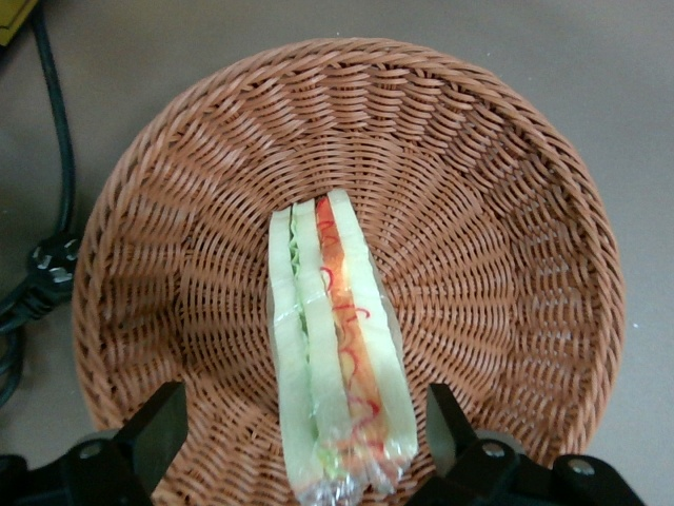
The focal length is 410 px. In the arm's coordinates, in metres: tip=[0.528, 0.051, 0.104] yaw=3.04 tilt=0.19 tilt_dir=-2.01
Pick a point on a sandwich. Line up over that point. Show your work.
Sandwich: pixel (332, 337)
Where the gripper would land: (309, 389)
Offset right in the image ≈ 0.009 m
Offset up in the image ≈ 0.018 m
Image right, in the arm's axes = (cos(yaw), sin(yaw)) = (cos(3.04), sin(3.04)) = (-0.995, 0.101)
Image up, in the arm's axes = (-sin(yaw), cos(yaw)) = (-0.101, -0.995)
Move = offset right × image right + offset up × image up = 0.009 × (-0.995, 0.101) + 0.018 × (-0.101, -0.995) = (-0.011, -0.017) m
Target = tip + move = (0.528, 0.051) + (-0.011, -0.017) = (0.517, 0.034) m
Length of the move = √((-0.011)² + (-0.017)²) = 0.02025 m
Lined up already (within 0.02 m)? 0.02025 ≥ 0.02, so no
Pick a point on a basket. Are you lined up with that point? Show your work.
Basket: pixel (506, 211)
Where the gripper would land: (309, 389)
Offset right in the image ≈ 0.123 m
Offset up in the image ≈ 0.082 m
Image right, in the arm's axes = (cos(yaw), sin(yaw)) = (cos(3.04), sin(3.04)) = (-0.995, 0.101)
Image up, in the arm's axes = (-sin(yaw), cos(yaw)) = (-0.101, -0.995)
Move = offset right × image right + offset up × image up = 0.123 × (-0.995, 0.101) + 0.082 × (-0.101, -0.995) = (-0.131, -0.069) m
Target = tip + move = (0.528, 0.051) + (-0.131, -0.069) = (0.397, -0.018) m
Length of the move = √((-0.131)² + (-0.069)²) = 0.148 m
Lined up (within 0.02 m)? 0.148 ≥ 0.02, so no
